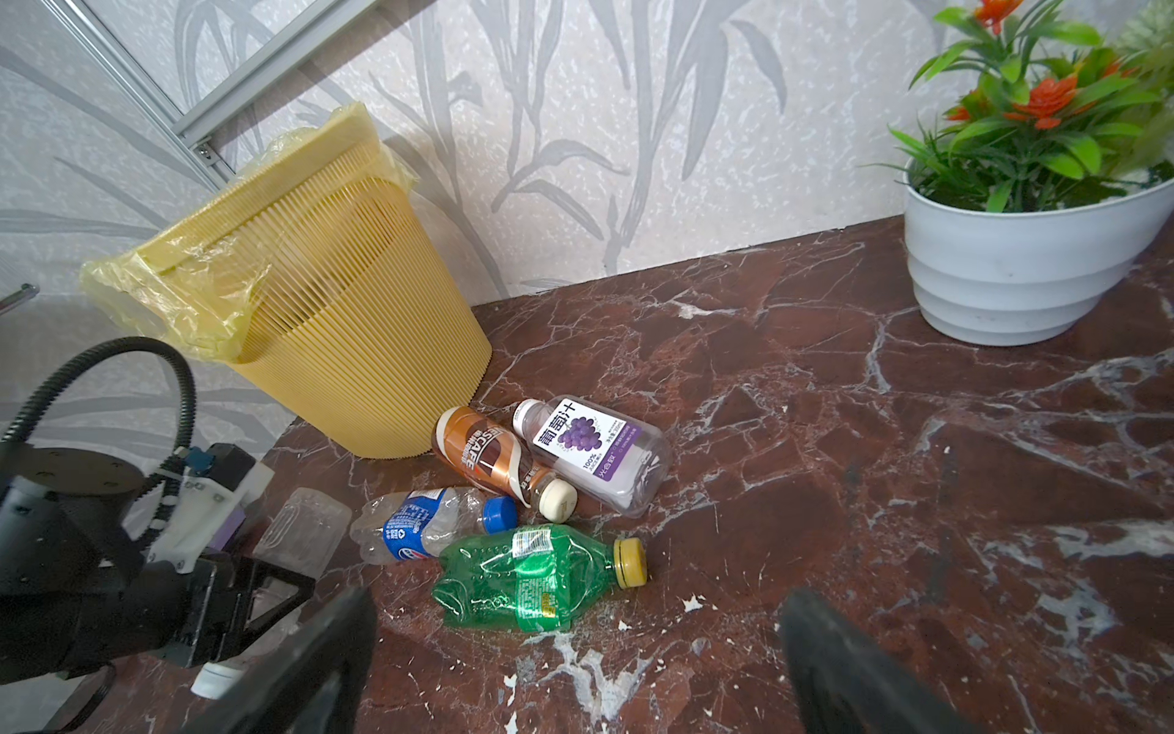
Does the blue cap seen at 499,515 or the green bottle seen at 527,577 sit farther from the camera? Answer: The blue cap.
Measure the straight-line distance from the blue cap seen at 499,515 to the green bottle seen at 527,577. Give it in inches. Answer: About 2.5 in.
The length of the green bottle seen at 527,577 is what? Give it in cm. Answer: About 15.9 cm.
